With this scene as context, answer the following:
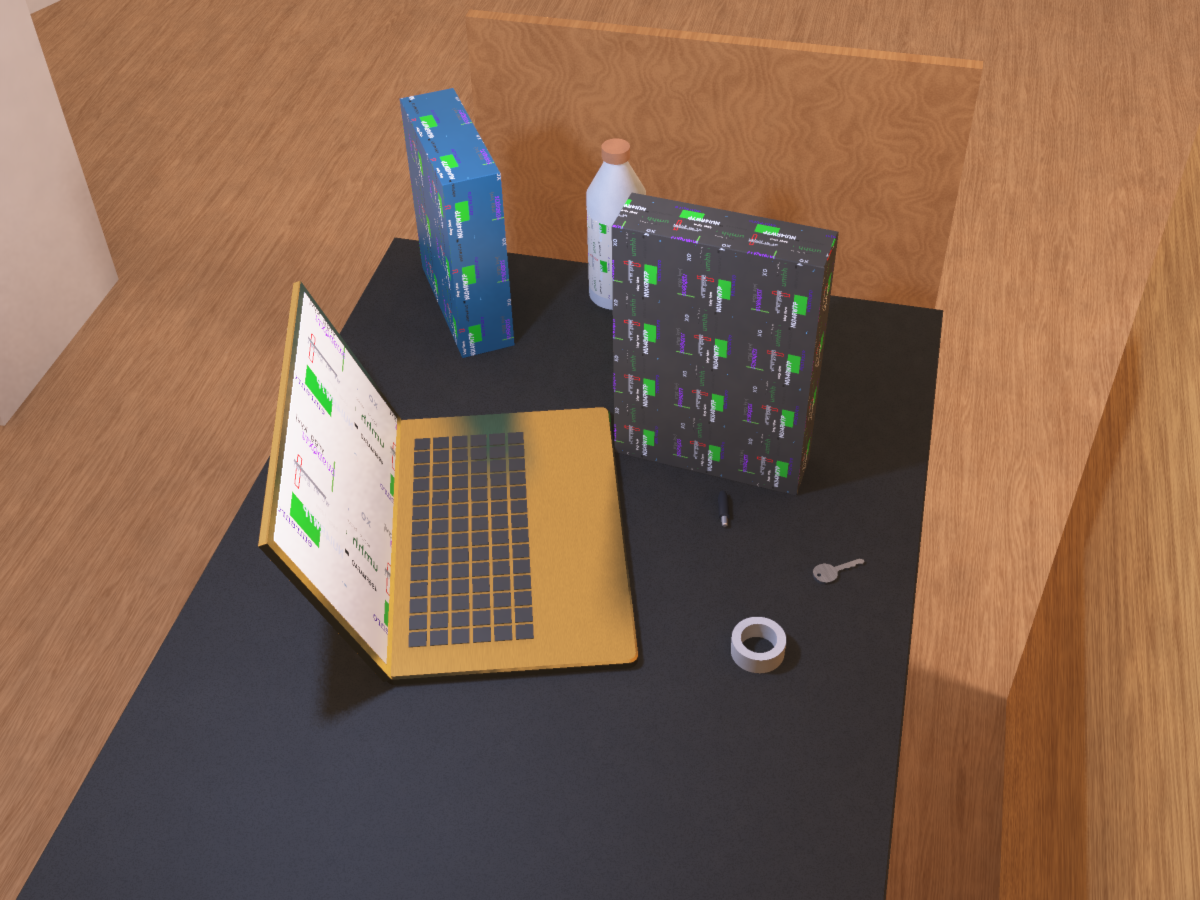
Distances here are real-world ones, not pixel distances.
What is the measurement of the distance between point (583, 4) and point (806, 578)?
263.9 centimetres

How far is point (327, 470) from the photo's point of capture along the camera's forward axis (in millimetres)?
1203

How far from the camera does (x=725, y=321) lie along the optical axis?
48.33 inches

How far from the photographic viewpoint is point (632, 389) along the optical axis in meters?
1.33

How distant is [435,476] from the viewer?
4.462ft

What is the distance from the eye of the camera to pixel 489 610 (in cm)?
123.9

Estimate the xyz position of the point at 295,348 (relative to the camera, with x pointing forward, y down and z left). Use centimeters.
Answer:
(122.4, -9.1, 27.2)

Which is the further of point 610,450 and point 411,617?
point 610,450

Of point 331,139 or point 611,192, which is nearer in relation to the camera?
point 611,192

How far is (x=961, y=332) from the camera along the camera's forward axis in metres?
2.62

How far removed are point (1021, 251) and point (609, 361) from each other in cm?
158.3

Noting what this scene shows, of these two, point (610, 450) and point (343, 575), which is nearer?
point (343, 575)

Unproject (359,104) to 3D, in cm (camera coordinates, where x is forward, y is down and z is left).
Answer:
(324.1, -81.7, 56.9)

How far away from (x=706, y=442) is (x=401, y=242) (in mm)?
525

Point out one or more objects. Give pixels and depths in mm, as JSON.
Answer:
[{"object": "box", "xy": [459, 220], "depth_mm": 1378}, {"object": "laptop", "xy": [444, 525], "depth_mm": 1312}]

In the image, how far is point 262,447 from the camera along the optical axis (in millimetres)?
2431

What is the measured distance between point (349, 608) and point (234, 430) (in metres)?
1.39

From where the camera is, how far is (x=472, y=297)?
1.45 meters
